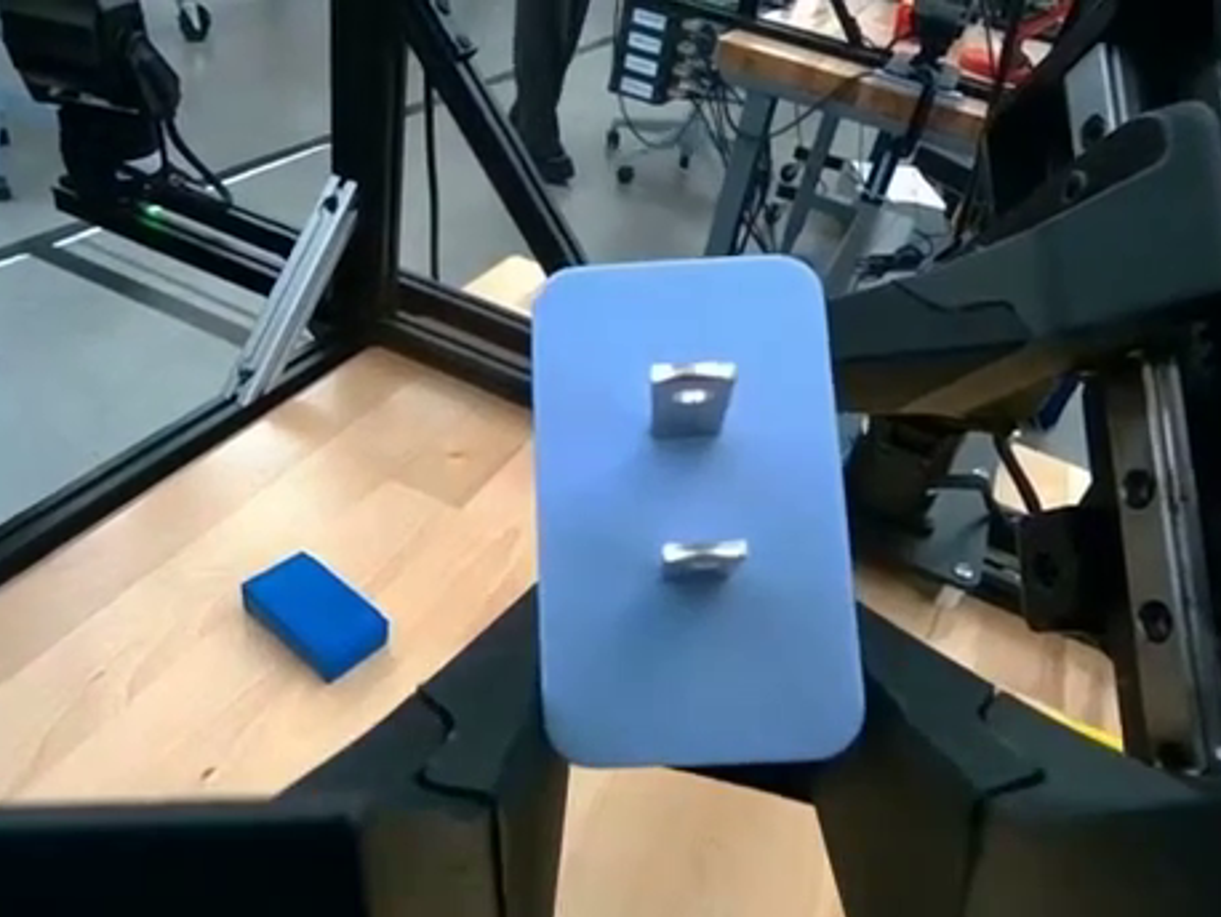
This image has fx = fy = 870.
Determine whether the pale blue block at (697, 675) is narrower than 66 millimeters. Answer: Yes.
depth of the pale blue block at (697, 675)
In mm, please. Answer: Depth: 77 millimeters.
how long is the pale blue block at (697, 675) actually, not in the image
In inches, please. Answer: It comes to about 1.8 inches.
